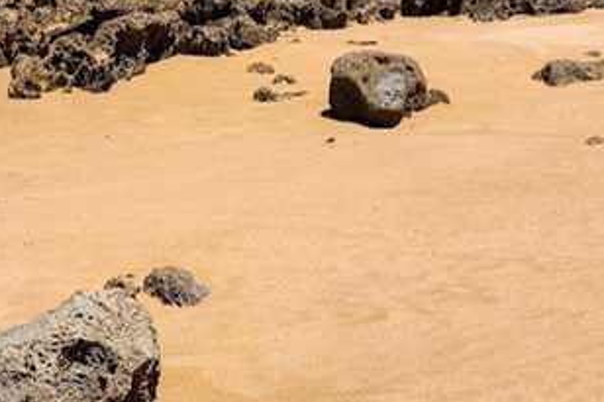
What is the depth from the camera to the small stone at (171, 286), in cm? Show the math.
Opposite edges: (142, 279), (209, 295)
True size across the view ≈ 38.3 cm
Size in pixels = √((209 - 142)² + (295 - 279)²) = 69 px
Focal length ≈ 1240 px
Depth = focal length × true size / size in pixels = 1240 × 38.3 / 69 = 688.3 cm
